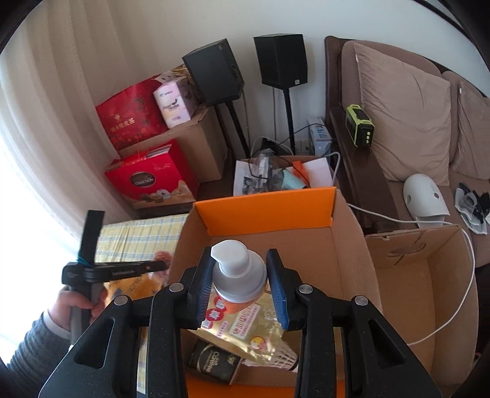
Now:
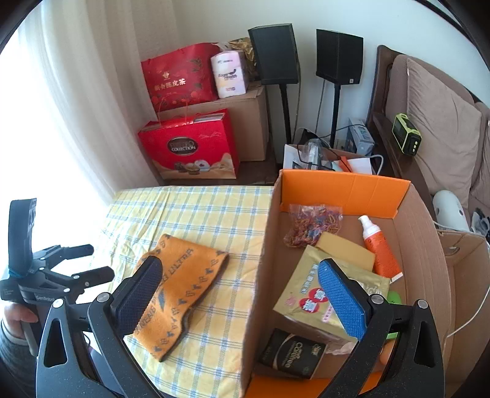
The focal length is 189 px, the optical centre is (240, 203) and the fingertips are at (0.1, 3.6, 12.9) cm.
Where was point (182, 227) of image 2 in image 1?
[138, 256]
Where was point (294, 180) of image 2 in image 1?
[211, 210]
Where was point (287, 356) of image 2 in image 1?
[207, 362]
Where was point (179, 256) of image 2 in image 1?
[134, 281]
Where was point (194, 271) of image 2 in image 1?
[144, 292]
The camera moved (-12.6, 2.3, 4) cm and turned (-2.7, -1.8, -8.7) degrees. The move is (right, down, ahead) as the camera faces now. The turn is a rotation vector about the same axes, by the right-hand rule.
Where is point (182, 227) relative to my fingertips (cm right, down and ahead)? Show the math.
In image 1: (138, 256)
Lens distortion: too large to triangulate
Estimated depth ≈ 35.2 cm
Right of the camera ≈ -11.1 cm
Down from the camera ≈ 4.6 cm
Offset = (right, down, depth) - fingertips = (-11.1, 4.6, 35.2) - (0.1, 3.6, 12.9) = (-11.2, 1.0, 22.3) cm
Between the fingers? no
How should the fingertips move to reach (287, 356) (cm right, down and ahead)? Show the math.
In image 1: (207, 362)
Lens distortion: too large to triangulate
Estimated depth ≈ 16.2 cm
Right of the camera ≈ 5.6 cm
Down from the camera ≈ 17.9 cm
Offset = (right, down, depth) - fingertips = (5.6, 17.9, 16.2) - (0.1, 3.6, 12.9) = (5.5, 14.3, 3.3) cm
Between the fingers? no
